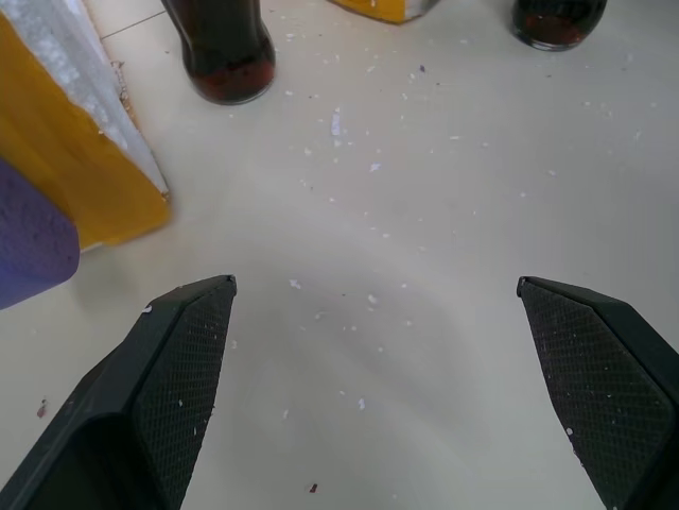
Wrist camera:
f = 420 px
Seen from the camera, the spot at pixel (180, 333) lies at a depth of 72 millimetres.
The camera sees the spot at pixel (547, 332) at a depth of 91 millimetres.
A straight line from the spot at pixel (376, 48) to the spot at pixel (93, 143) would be 185 millimetres long.
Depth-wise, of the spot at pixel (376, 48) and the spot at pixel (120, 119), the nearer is the spot at pixel (120, 119).
